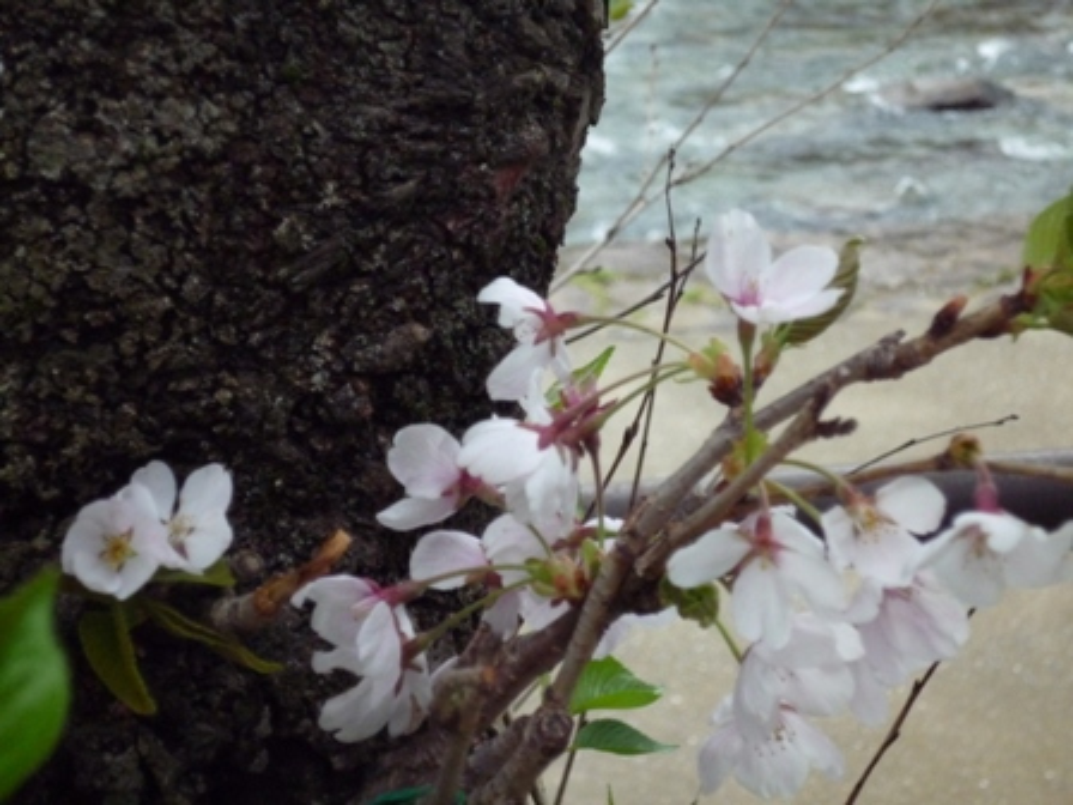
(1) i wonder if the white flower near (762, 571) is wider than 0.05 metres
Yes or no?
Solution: No
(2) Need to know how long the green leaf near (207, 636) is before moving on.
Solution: About 0.034 metres
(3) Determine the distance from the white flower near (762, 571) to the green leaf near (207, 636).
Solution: About 0.141 metres
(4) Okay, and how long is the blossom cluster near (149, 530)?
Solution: About 0.039 metres
